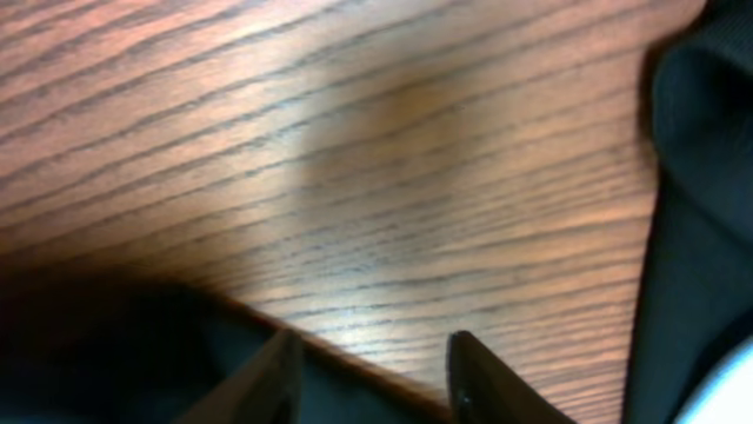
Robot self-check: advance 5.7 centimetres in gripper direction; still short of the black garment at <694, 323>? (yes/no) No.
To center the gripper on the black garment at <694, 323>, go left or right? Right.
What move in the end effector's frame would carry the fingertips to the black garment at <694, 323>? 12.2 centimetres right; 2.7 centimetres down; 4.1 centimetres forward.
